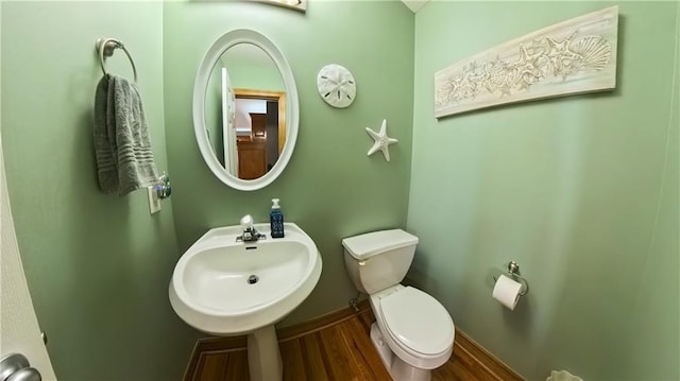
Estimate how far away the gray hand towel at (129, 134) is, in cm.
59.9
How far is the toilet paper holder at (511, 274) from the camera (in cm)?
104.8
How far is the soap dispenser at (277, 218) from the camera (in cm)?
109.8
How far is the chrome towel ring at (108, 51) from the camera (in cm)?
62.4
